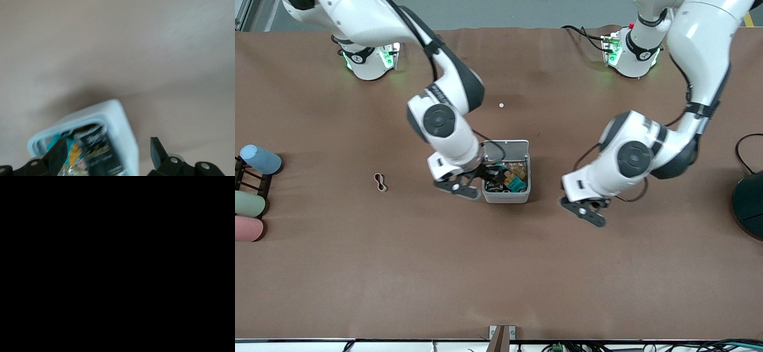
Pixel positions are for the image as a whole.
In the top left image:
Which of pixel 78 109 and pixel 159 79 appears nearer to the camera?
pixel 159 79

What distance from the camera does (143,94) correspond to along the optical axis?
0.997 ft

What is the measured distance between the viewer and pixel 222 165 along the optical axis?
0.995 feet

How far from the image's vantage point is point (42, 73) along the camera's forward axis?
33.4 centimetres

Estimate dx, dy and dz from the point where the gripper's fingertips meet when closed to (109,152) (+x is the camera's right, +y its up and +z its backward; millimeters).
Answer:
(-1, -30, -33)

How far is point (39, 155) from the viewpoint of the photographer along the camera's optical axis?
0.24 metres

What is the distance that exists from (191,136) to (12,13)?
1.588 ft

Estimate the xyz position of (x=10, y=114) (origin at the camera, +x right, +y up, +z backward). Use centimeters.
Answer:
(-28.4, -7.0, -37.1)

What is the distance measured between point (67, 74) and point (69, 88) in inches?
1.31

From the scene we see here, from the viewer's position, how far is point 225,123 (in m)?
0.29

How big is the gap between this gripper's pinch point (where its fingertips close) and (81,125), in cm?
5.9

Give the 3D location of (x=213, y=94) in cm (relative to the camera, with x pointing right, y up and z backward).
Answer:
(18.9, -1.2, -28.1)

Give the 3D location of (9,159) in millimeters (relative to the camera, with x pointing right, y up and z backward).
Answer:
(-309, -201, -400)

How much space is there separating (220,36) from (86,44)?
0.862 ft

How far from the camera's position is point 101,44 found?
0.983 ft

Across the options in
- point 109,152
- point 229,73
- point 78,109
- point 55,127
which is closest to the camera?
point 109,152

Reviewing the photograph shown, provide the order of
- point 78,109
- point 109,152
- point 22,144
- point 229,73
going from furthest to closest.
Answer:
point 22,144 → point 78,109 → point 229,73 → point 109,152

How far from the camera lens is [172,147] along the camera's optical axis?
0.31 meters

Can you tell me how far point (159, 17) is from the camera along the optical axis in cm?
27.3

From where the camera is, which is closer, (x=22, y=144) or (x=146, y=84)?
(x=146, y=84)

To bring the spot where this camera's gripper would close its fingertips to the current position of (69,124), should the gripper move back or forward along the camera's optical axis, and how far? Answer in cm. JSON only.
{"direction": "forward", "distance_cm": 4.7}

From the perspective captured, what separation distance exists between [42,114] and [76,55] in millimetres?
174

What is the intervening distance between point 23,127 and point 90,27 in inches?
12.22

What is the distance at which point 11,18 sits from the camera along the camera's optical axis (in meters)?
0.32

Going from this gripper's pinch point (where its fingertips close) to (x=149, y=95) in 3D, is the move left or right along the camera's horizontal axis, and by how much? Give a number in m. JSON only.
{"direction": "right", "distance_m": 0.077}

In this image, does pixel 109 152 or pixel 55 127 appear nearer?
pixel 109 152

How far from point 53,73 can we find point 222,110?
37.2 cm
